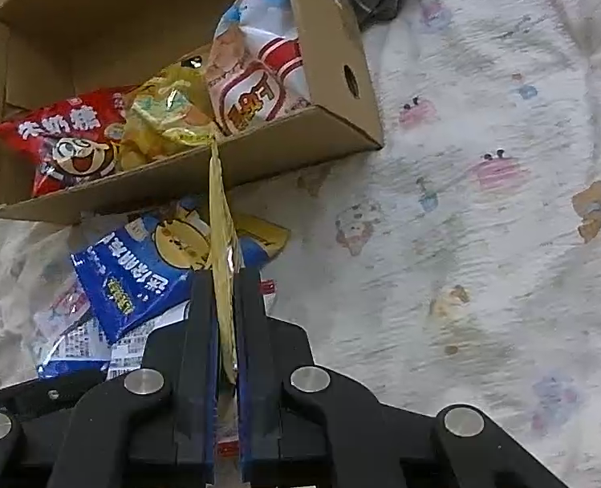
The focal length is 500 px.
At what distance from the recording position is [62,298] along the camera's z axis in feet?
1.140

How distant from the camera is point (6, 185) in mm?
338

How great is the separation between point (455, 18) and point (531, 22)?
0.157ft

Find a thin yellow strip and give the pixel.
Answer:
(220, 235)

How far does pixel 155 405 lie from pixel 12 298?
39.8 cm

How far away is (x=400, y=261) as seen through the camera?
24.2 cm

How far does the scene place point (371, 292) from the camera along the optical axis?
0.245 meters

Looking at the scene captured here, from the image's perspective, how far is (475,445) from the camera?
7.1cm

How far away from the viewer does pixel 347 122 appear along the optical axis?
0.230 m

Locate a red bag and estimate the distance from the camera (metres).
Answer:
(62, 147), 0.300 metres

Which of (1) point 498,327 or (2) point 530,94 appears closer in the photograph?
(1) point 498,327

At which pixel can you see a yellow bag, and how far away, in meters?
(170,115), 0.297 meters

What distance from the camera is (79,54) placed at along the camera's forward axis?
1.355ft

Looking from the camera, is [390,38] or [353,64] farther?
[390,38]

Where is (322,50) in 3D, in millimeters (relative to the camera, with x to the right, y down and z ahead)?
(12, -89, 218)

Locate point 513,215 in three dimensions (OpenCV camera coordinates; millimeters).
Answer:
(98, -10, 212)

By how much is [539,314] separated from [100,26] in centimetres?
40.6

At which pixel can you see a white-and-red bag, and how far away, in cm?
[262,91], 26.2 cm

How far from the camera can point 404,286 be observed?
235mm

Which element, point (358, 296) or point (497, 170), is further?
point (358, 296)

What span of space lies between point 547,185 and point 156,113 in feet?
0.765
